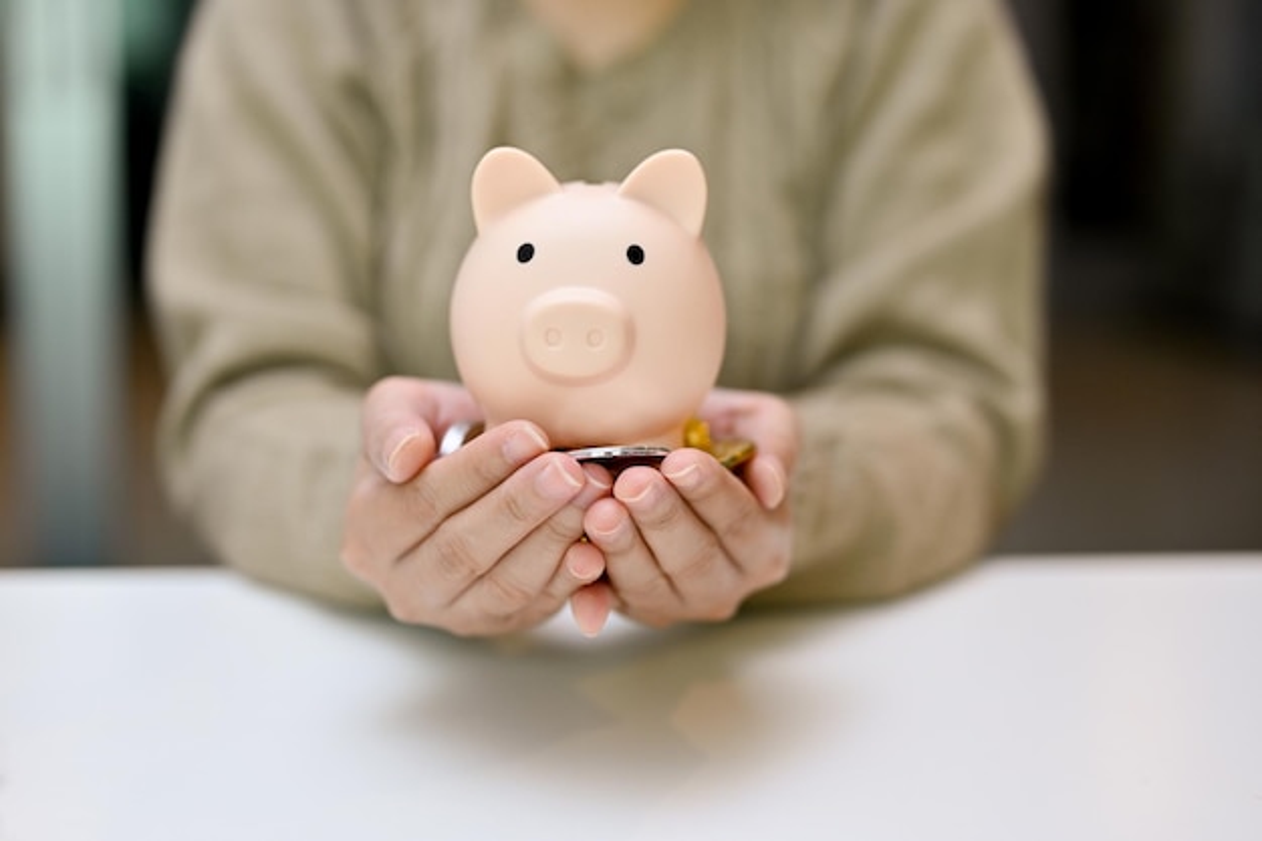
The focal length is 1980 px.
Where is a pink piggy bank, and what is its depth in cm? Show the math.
Pixel: (589, 301)
Endpoints: (529, 156), (625, 442)
Apparent size = √((625 - 529)² + (442 - 156)²) = 302 px
Physical size ≈ 9.8 cm
Distance = focal length · physical size / apparent size = 1980 · 9.8 / 302 = 64.3 cm
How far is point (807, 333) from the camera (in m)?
0.926
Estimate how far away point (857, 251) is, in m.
0.938
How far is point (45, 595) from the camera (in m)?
0.839
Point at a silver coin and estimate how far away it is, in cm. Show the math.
Pixel: (621, 456)
Endpoints: (567, 452), (668, 454)
Apparent size = √((668 - 567)² + (454 - 452)²) = 101 px
Physical size ≈ 3.2 cm
Distance = focal length · physical size / apparent size = 1980 · 3.2 / 101 = 62.7 cm
